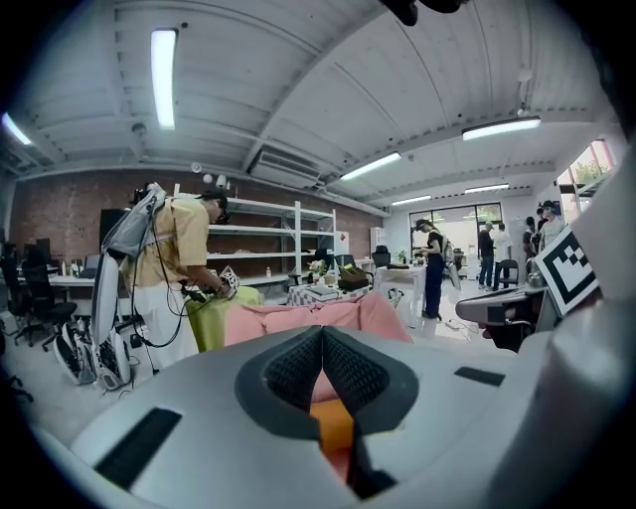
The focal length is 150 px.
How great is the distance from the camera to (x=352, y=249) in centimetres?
481.1

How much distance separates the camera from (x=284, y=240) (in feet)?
10.101

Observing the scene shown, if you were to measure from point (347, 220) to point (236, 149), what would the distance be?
353.4 centimetres

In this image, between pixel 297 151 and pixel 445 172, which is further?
pixel 445 172

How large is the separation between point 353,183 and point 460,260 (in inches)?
172.49

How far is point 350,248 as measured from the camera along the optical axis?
4.746 m

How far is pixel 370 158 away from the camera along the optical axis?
254.5 centimetres

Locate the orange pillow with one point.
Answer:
(335, 425)

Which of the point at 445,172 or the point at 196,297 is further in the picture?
the point at 445,172

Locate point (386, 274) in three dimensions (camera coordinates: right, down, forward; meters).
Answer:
(0.896, 0.304, 1.959)

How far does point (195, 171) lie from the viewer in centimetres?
156.9

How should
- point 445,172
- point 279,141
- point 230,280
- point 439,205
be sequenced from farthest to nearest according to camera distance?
point 439,205 → point 445,172 → point 279,141 → point 230,280

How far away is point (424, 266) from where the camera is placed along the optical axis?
1921 mm

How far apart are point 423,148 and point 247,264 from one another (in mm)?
3623

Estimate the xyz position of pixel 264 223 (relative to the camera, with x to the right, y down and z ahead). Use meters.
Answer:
(-1.116, -0.592, 2.867)

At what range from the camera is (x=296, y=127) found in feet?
5.960

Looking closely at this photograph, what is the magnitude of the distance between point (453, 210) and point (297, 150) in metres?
5.496

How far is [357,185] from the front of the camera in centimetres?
398.4
